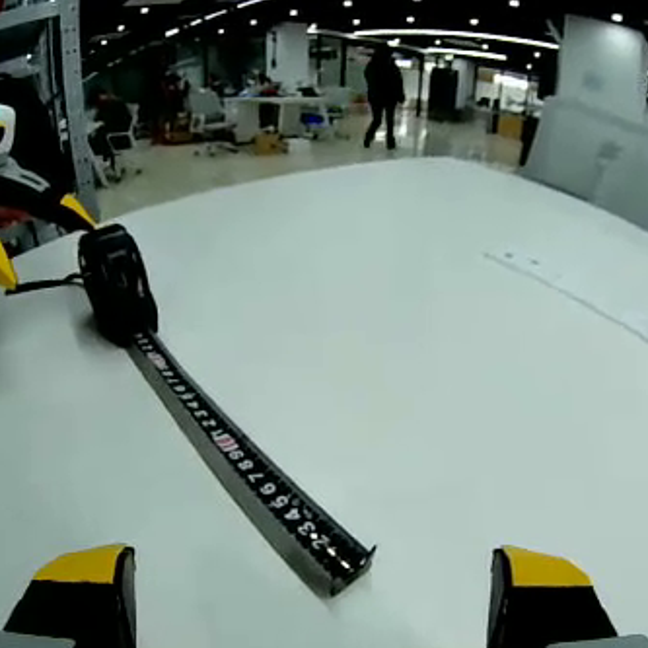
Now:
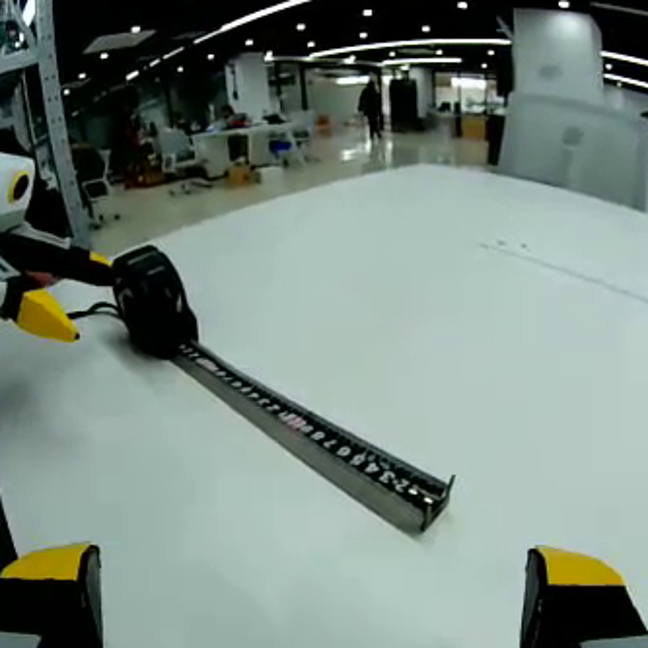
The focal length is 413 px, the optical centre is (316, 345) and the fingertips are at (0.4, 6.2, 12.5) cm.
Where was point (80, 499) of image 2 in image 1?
[16, 480]
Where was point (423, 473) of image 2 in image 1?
[345, 532]
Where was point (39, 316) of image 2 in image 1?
out of view
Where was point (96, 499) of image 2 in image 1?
[30, 482]
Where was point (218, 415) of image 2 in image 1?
[157, 418]
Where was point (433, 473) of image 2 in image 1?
[360, 531]
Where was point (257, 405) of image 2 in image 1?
[194, 417]
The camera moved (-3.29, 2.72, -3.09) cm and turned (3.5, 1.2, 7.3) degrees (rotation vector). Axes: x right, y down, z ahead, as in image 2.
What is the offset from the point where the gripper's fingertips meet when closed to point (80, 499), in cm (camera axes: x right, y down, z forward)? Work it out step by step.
Same point in image 1: (16, 480)
Lens distortion: too large to triangulate
Depth by eye ≈ 20.8 cm
Right of the camera ≈ -14.3 cm
Down from the camera ≈ 9.3 cm
Offset = (right, down, depth) - fingertips = (-14.3, 9.3, 20.8) - (0.4, 6.2, 12.5) = (-14.7, 3.1, 8.3) cm
Between the fingers? no
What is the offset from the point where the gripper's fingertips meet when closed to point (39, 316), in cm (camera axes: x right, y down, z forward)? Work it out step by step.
Same point in image 1: out of view, so can't triangulate
Depth by eye ≈ 22.7 cm
Right of the camera ≈ -18.2 cm
Down from the camera ≈ -1.9 cm
Offset = (right, down, depth) - fingertips = (-18.2, -1.9, 22.7) - (0.4, 6.2, 12.5) = (-18.6, -8.1, 10.2) cm
Between the fingers? no
